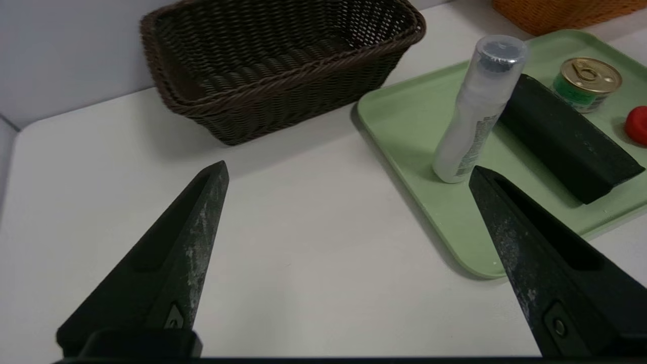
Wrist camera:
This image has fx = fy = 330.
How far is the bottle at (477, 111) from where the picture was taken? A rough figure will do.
Around 11 inches.
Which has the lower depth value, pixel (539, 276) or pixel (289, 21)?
That would be pixel (539, 276).
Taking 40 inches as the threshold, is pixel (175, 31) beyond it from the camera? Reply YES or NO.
NO
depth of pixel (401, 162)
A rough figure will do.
Maybe 15 inches.
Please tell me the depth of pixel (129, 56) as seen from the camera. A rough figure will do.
Roughly 17 inches.
